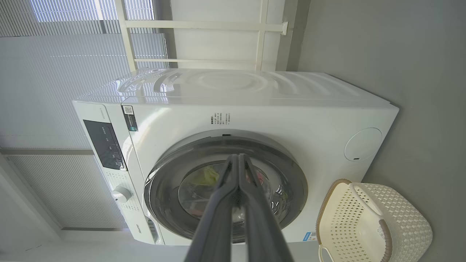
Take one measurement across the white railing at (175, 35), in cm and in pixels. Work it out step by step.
True size ~ 73.3 cm
Edges: (122, 35), (264, 35)
Size in pixels = 264 - 122 = 142 px
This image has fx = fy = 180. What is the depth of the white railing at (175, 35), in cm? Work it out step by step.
Depth = focal length * true size / size in pixels = 180 * 73.3 / 142 = 92.9 cm
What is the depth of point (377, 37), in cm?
49.9
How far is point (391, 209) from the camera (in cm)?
33.8
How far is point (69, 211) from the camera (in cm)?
162.0
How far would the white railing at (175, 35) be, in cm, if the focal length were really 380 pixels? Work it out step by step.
Depth = focal length * true size / size in pixels = 380 * 73.3 / 142 = 196.2 cm
